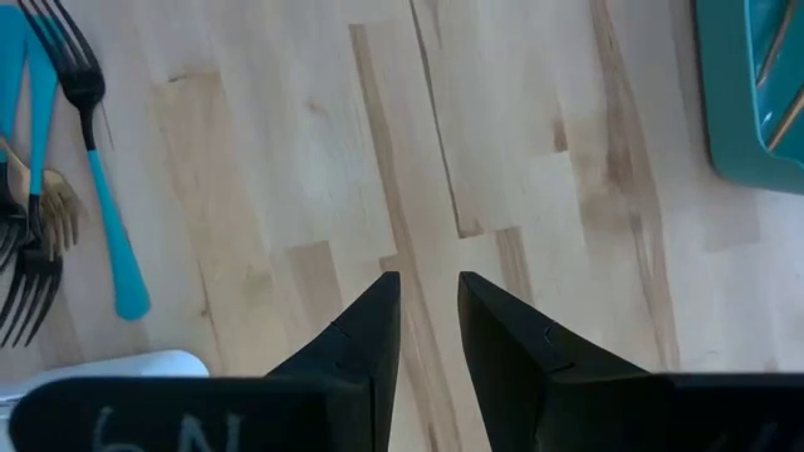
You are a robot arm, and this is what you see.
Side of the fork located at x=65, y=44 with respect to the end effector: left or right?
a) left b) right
a
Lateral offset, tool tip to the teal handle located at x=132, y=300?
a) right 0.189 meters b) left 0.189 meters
b
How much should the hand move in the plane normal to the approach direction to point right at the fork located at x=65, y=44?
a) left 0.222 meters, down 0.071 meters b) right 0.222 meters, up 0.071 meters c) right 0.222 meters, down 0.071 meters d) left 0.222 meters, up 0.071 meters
d
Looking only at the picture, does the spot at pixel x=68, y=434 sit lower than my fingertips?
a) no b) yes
b
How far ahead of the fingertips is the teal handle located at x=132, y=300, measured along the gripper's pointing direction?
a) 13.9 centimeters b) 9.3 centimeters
a
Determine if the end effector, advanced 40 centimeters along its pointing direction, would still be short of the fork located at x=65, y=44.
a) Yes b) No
b
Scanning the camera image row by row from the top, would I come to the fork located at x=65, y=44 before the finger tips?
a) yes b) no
a
